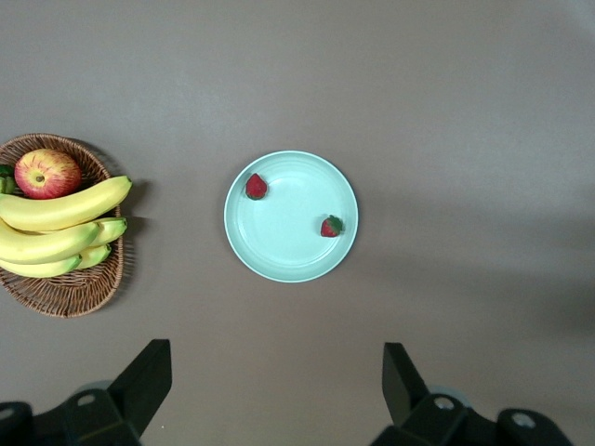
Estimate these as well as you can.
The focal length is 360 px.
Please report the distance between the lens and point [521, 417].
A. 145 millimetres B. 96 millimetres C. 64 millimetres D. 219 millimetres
B. 96 millimetres
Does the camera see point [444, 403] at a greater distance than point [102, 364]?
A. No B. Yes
A. No
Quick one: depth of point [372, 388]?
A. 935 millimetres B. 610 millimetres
B. 610 millimetres
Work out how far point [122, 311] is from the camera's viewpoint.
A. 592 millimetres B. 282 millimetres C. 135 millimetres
A. 592 millimetres
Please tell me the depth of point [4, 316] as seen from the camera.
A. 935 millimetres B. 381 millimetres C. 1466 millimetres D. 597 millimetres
D. 597 millimetres
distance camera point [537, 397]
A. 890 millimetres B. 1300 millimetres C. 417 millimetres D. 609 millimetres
D. 609 millimetres
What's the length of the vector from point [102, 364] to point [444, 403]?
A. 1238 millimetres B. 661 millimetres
B. 661 millimetres
